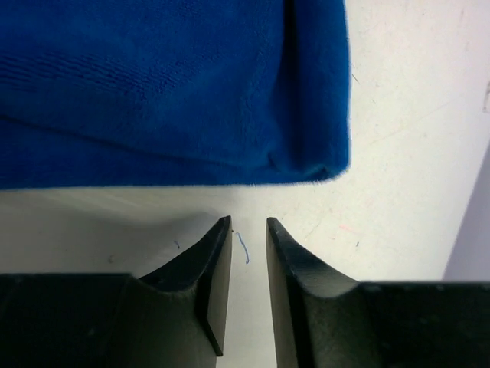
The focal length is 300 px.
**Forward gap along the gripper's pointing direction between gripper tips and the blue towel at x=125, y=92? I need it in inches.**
0.7 inches

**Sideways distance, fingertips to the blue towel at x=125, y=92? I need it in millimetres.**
left by 46 millimetres

